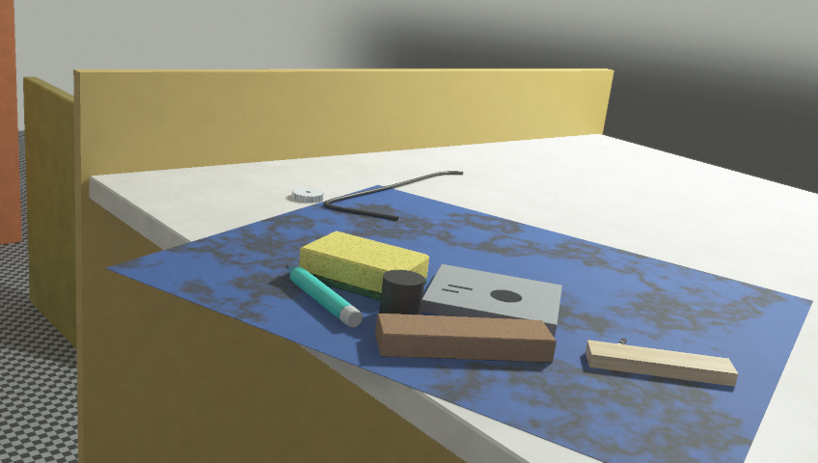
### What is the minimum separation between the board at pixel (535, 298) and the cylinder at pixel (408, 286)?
7 millimeters

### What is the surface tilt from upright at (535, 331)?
90°

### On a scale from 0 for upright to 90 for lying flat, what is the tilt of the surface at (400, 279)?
89°

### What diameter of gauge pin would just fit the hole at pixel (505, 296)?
29 millimeters

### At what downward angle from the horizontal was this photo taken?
18°

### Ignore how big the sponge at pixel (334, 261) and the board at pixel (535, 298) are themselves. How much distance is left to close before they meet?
8 millimeters

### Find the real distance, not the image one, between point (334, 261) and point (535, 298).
186 millimeters

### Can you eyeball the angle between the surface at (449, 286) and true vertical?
88°

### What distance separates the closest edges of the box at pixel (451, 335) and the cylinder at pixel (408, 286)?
20 millimeters

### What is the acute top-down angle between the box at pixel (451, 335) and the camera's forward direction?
80°

